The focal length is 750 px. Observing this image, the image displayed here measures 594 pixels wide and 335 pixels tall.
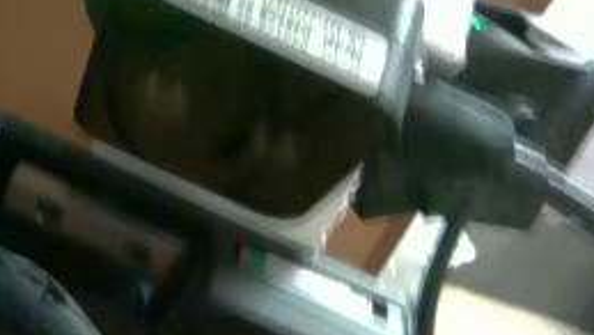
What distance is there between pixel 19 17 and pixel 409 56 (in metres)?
0.840

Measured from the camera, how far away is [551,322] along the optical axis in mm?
3068

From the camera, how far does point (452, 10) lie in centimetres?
12.3

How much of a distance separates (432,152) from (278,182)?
0.023 metres

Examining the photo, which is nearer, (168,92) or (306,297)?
(168,92)

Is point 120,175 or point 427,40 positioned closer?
point 427,40

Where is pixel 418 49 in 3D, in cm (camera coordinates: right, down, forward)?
(1.6, -1.7, 10.9)

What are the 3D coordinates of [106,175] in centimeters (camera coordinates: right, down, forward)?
(-3.9, 0.2, 15.0)

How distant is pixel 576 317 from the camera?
3084 mm

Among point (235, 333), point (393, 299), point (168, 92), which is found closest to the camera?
point (168, 92)

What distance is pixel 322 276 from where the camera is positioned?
158 millimetres

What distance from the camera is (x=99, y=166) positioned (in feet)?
0.492

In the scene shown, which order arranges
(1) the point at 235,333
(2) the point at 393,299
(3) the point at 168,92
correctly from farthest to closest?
(2) the point at 393,299
(1) the point at 235,333
(3) the point at 168,92

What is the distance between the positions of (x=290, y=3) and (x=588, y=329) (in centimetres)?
325.6

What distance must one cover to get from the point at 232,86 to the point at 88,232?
2.41 inches

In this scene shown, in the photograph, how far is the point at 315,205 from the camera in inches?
4.88

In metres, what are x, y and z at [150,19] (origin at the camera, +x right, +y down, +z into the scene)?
(-0.019, -0.019, 0.095)

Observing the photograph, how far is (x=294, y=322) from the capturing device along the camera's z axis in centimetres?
14.4

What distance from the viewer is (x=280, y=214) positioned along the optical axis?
12.8 centimetres

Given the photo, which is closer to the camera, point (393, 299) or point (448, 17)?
point (448, 17)

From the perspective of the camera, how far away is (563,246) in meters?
2.967

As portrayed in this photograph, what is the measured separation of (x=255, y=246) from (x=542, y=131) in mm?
118

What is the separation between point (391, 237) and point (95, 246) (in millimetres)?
874
